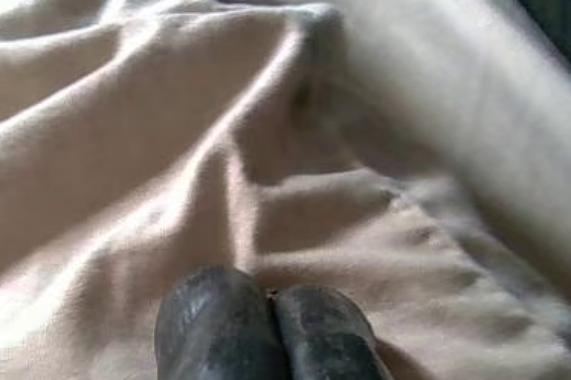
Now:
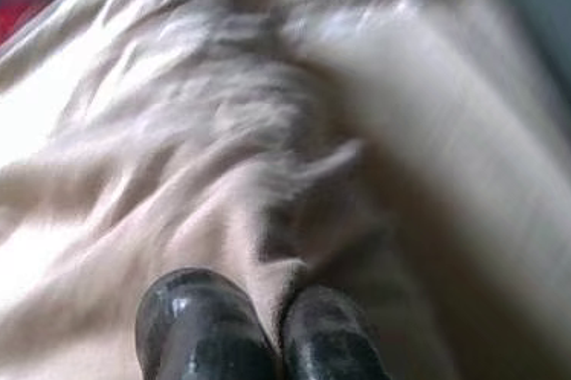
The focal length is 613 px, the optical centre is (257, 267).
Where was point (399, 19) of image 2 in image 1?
out of view
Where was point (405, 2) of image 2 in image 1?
out of view
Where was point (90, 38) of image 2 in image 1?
out of view
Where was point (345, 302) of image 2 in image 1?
on the gripper
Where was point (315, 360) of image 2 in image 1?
on the gripper
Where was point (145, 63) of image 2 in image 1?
out of view
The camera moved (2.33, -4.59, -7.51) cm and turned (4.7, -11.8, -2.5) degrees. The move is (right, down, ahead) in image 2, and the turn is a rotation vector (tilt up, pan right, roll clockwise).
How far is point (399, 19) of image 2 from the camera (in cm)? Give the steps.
In image 1: out of view, so can't triangulate
Estimated depth: about 50.3 cm
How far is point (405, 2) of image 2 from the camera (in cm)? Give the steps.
In image 1: out of view, so can't triangulate
Estimated depth: about 51.6 cm
